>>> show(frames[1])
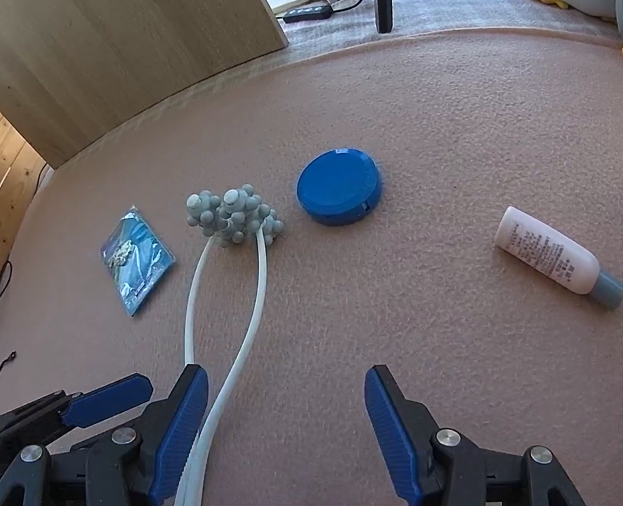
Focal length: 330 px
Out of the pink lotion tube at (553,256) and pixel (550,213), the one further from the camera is pixel (550,213).
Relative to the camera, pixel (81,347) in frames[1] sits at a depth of 24.4 cm.
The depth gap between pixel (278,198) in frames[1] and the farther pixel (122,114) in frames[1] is 20.2 cm.
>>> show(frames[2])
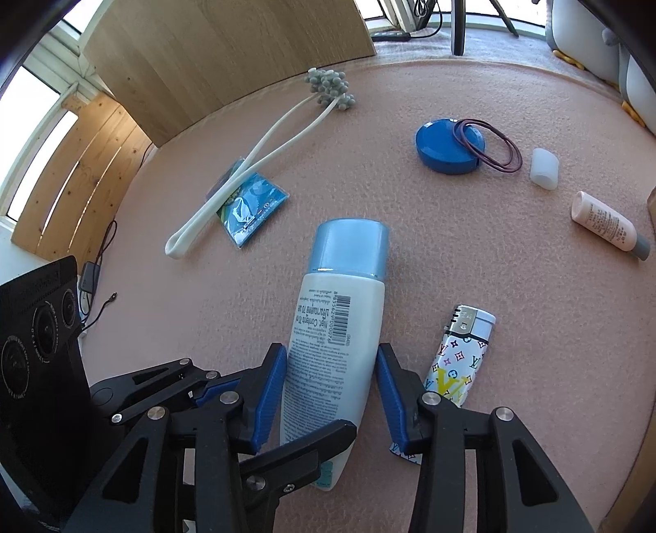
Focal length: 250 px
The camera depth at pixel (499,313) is 10.9 cm.
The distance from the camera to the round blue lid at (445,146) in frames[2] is 13.7 cm.
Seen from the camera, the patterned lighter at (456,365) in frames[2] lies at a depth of 10.3 cm.
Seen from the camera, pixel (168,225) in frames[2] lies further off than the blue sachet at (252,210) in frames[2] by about 7.7 cm.
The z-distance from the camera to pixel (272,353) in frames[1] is 17.1 cm.
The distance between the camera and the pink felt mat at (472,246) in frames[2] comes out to 12.6 cm.
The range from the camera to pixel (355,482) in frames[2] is 10.9 cm.
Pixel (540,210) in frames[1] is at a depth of 14.6 cm.
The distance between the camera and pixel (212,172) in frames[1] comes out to 26.4 cm.
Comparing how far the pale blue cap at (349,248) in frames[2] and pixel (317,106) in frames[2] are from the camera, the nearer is the pale blue cap at (349,248) in frames[2].
